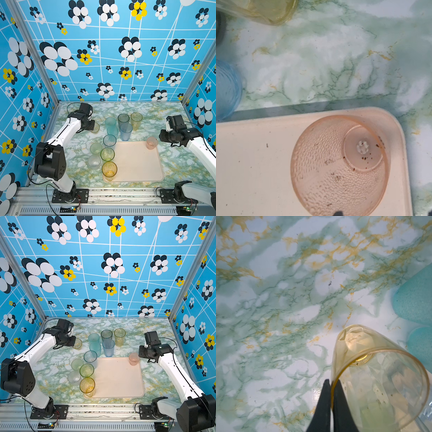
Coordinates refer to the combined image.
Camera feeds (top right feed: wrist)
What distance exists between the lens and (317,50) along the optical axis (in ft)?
0.878

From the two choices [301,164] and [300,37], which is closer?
[301,164]

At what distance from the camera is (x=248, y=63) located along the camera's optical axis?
0.302 meters

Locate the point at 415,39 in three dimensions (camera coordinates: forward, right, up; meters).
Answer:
(0.225, 0.095, 0.067)

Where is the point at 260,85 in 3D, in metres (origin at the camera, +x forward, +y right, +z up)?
(0.296, -0.068, 0.025)

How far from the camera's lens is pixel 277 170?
0.287m

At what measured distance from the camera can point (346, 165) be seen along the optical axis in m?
0.250

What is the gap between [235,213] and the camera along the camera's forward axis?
309 mm

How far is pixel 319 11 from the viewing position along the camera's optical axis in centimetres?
26.5

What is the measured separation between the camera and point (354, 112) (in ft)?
0.804

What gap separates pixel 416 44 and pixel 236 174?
9.62 inches

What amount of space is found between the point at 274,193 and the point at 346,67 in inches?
6.04

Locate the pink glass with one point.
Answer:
(339, 173)

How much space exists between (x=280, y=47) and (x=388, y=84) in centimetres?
13.1

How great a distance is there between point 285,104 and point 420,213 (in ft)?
0.597

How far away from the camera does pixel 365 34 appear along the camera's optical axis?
0.246 m

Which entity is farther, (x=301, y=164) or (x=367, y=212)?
(x=301, y=164)

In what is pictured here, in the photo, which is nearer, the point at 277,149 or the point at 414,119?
the point at 414,119
